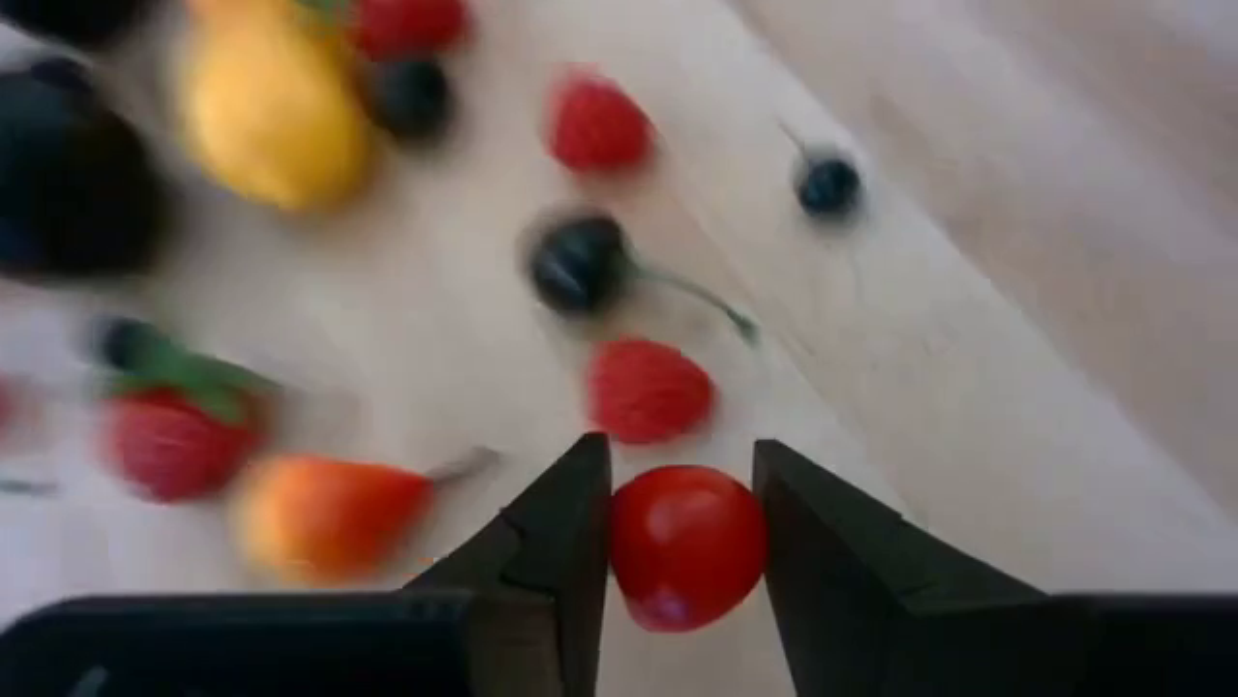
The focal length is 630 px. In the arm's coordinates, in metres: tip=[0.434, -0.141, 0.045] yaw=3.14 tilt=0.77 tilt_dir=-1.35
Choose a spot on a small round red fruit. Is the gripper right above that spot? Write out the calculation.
Small round red fruit: at (687, 548)
Where the gripper would land: (682, 463)
Error right in the image ≈ 0.002 m
Error up in the image ≈ -0.016 m
Image right, in the arm's axes = (cos(yaw), sin(yaw)) = (cos(3.14), sin(3.14)) = (-1.000, 0.002)
Image up, in the arm's axes = (-sin(yaw), cos(yaw)) = (-0.002, -1.000)
Move = error right × image right + error up × image up = 0.002 × (-1.000, 0.002) + (-0.016) × (-0.002, -1.000) = (-0.002, 0.016) m
New position = tip + move = (0.434, -0.141) + (-0.002, 0.016) = (0.432, -0.125) m
Distance to move = √((-0.002)² + 0.016²) = 0.016 m
Lined up (within 0.02 m)? 0.016 < 0.02, so yes
